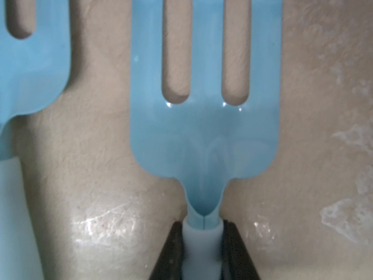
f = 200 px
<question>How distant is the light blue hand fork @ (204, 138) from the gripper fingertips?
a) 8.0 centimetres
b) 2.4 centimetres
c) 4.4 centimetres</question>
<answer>c) 4.4 centimetres</answer>
